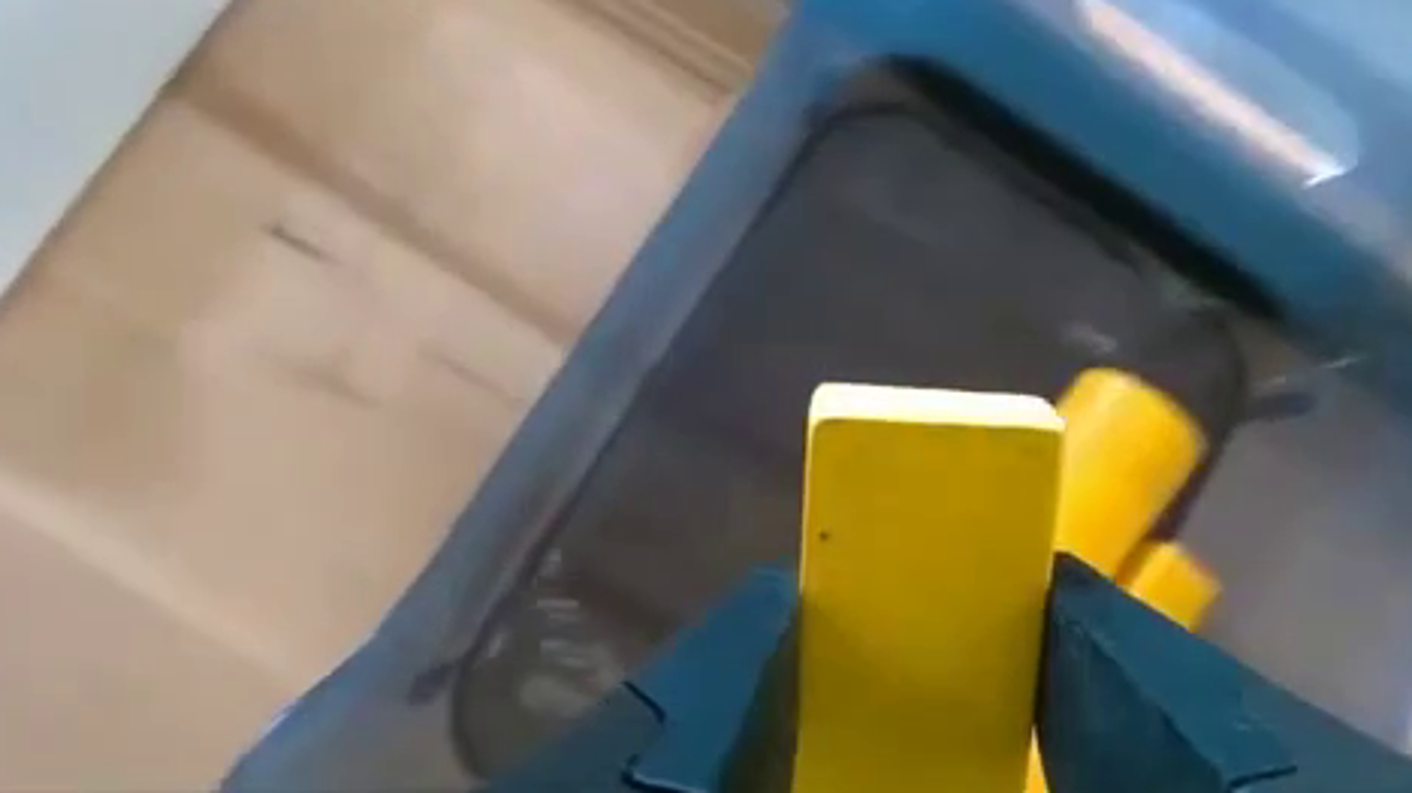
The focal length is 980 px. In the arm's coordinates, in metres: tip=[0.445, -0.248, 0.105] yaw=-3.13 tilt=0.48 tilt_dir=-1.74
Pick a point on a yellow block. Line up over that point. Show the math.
Yellow block: pixel (933, 459)
Going straight down, the gripper lands at: (915, 597)
Offset right in the picture ~ -0.002 m
Offset up in the picture ~ 0.013 m
Picture right, in the arm's axes = (cos(yaw), sin(yaw)) = (cos(-3.13), sin(-3.13)) = (-1.000, -0.012)
Picture up, in the arm's axes = (-sin(yaw), cos(yaw)) = (0.012, -1.000)
Move = offset right * picture right + offset up * picture up = -0.002 * (-1.000, -0.012) + 0.013 * (0.012, -1.000) = (0.002, -0.013) m
New position = tip + move = (0.445, -0.248) + (0.002, -0.013) = (0.447, -0.261) m
Length of the move = sqrt(0.002**2 + (-0.013)**2) = 0.013 m
Lined up to begin with (within 0.02 m)? 0.013 < 0.02, so yes
